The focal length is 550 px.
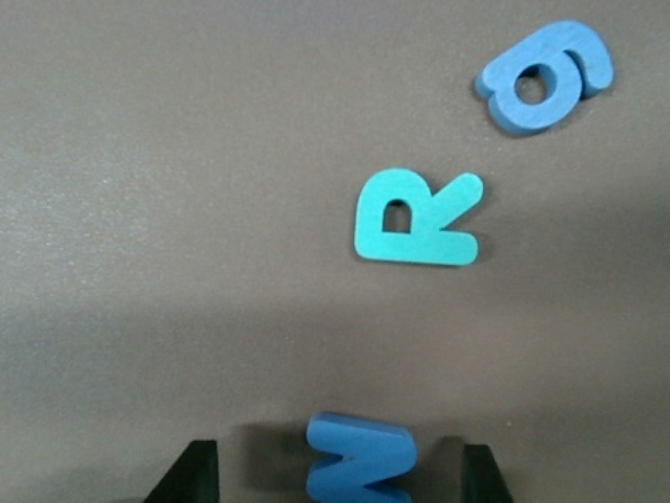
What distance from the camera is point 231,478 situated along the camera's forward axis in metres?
0.16

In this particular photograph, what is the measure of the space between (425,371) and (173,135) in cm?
9.9

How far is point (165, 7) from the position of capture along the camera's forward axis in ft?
0.52

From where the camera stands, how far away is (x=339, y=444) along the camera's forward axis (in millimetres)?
151

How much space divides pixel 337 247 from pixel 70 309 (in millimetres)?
80

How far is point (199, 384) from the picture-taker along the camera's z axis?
6.37 inches

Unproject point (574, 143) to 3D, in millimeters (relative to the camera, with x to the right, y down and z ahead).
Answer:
(68, -30, 151)

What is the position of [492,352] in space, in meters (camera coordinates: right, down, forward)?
(0.045, 0.029, 0.155)

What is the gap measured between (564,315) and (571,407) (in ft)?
0.09

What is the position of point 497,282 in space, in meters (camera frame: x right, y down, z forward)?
(0.047, 0.009, 0.154)

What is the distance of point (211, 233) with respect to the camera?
0.16m

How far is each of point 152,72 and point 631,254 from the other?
0.14 m

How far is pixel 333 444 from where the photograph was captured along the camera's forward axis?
0.15 m

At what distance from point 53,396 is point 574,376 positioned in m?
0.15

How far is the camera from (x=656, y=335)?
15.1 cm

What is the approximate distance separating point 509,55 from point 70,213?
0.427 feet

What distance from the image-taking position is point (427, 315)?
0.512ft

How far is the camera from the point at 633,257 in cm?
15.1
